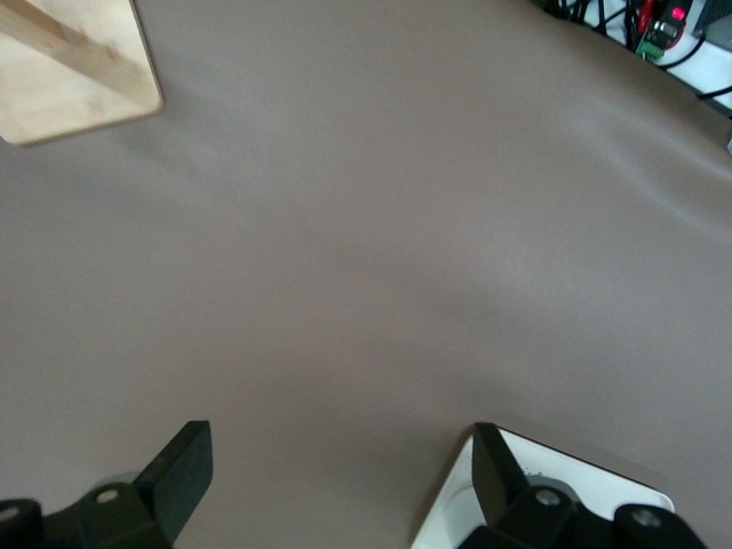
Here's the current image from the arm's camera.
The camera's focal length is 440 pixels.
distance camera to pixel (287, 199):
48 cm
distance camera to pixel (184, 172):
47 cm
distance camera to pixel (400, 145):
48 cm
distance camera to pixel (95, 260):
47 cm
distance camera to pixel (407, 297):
51 cm
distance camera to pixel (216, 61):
45 cm
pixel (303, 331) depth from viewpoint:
51 cm
